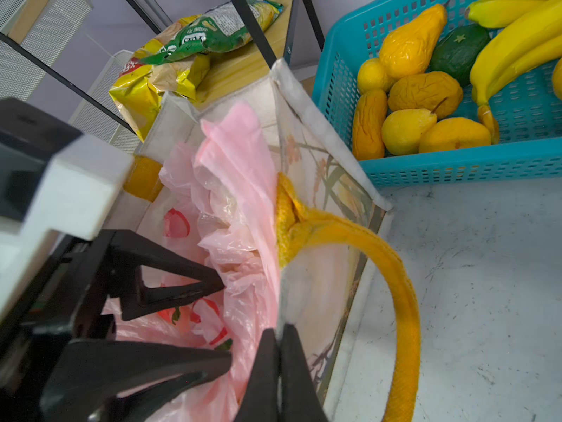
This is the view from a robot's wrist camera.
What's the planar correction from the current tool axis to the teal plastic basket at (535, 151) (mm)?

196 millimeters right; 41 millimeters up

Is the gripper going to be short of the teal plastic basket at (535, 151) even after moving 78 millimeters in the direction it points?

yes

